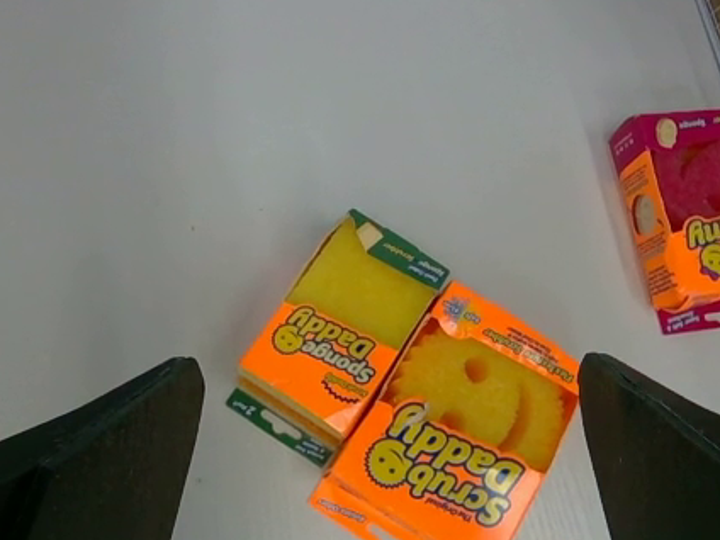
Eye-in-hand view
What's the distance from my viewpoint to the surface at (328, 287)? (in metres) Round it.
0.38 metres

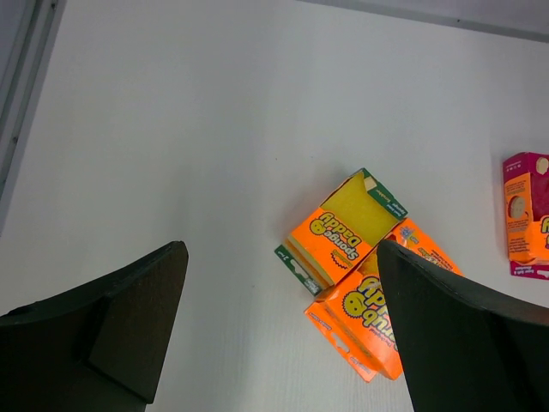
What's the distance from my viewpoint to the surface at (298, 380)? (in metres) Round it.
0.35 metres

